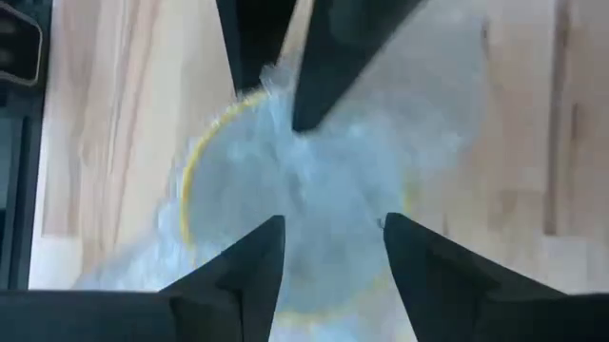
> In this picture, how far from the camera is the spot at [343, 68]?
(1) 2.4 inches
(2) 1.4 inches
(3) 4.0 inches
3
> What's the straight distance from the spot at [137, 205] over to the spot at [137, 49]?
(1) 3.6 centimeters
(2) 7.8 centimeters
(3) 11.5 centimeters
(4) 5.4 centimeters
3
